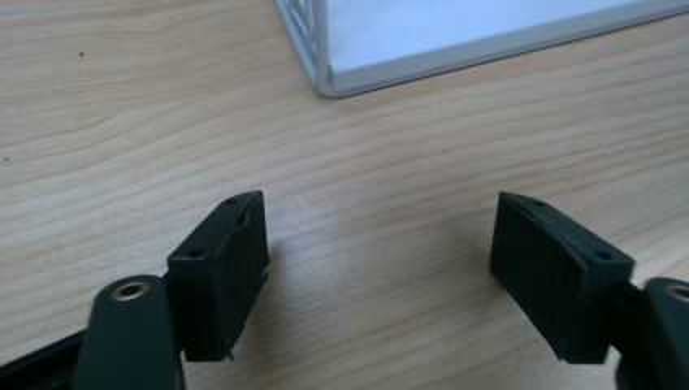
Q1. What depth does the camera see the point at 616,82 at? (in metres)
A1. The depth is 0.144 metres.

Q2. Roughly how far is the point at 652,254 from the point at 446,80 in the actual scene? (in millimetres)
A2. Close to 92 millimetres.

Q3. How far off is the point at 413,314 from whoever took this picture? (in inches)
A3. Approximately 3.9 inches.

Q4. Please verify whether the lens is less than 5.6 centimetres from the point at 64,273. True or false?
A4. False.

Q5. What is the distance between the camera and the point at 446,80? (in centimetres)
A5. Estimated at 14.5 centimetres.

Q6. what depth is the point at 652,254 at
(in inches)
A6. I'd estimate 4.2 inches.

